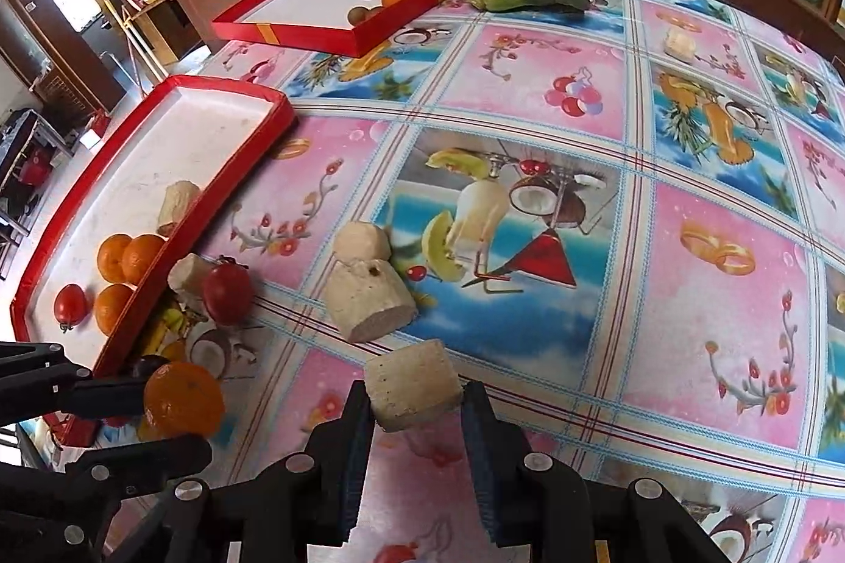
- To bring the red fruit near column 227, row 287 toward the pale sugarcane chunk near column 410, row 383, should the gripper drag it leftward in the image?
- No
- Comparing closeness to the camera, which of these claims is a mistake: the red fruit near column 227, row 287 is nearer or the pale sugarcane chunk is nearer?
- The red fruit is nearer
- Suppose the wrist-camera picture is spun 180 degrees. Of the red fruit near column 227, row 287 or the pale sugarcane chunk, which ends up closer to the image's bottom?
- The red fruit
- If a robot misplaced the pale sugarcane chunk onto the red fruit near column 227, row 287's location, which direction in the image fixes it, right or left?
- Right
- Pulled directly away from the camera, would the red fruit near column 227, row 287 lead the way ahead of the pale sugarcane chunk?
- Yes
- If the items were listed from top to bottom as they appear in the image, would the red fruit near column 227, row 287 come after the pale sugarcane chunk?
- No
